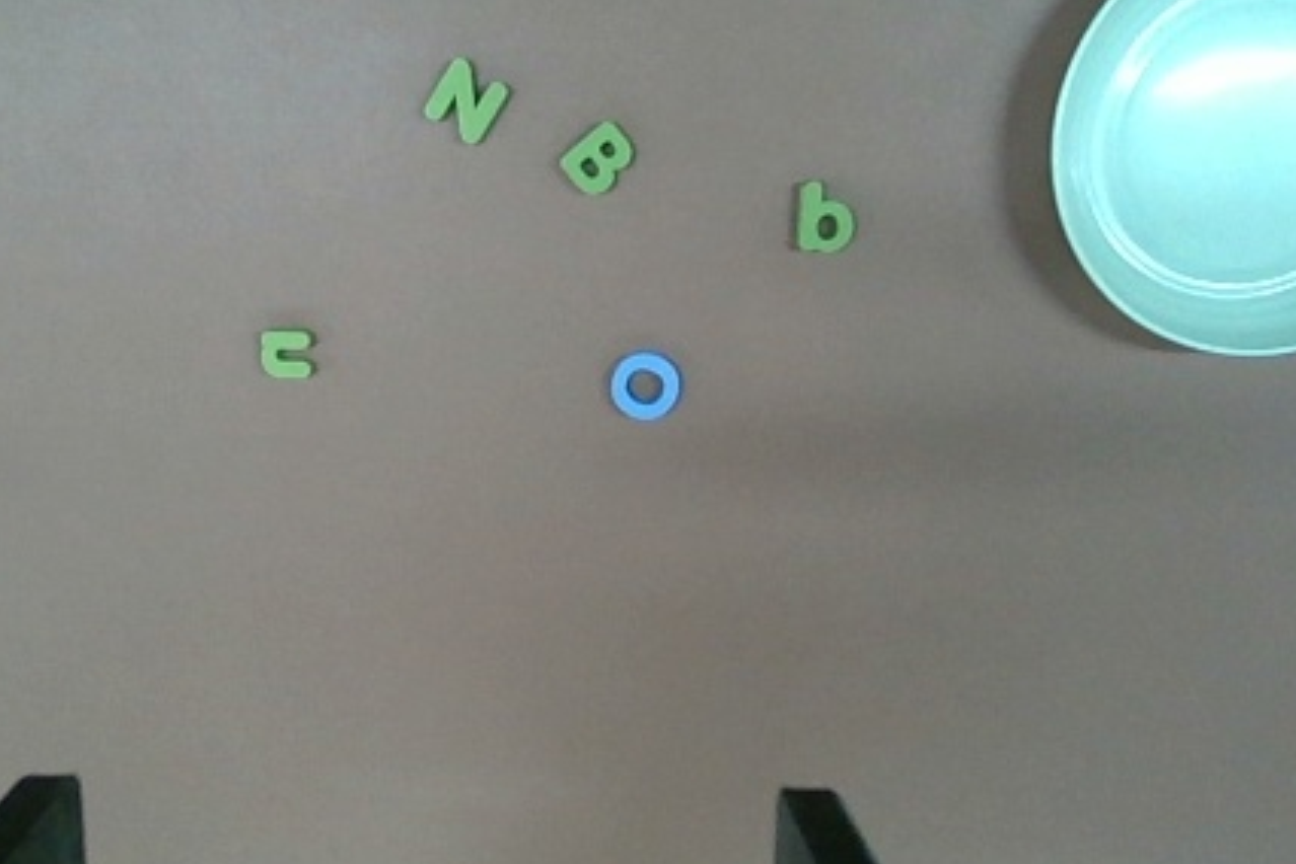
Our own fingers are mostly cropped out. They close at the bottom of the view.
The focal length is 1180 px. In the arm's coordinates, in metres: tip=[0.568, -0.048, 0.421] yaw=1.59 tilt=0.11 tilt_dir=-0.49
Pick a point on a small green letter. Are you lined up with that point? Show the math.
Small green letter: pixel (600, 156)
Where the gripper would land: (532, 364)
Offset right in the picture ≈ 0.034 m
Offset up in the picture ≈ 0.099 m
Picture right, in the arm's axes = (cos(yaw), sin(yaw)) = (cos(1.59), sin(1.59)) = (-0.019, 1.000)
Picture up, in the arm's axes = (-sin(yaw), cos(yaw)) = (-1.000, -0.019)
Move = offset right × picture right + offset up × picture up = 0.034 × (-0.019, 1.000) + 0.099 × (-1.000, -0.019) = (-0.100, 0.032) m
Goal = tip + move = (0.568, -0.048) + (-0.100, 0.032) = (0.468, -0.016) m
Distance to move = √((-0.100)² + 0.032²) = 0.105 m
Lined up (within 0.02 m)? 0.105 ≥ 0.02, so no
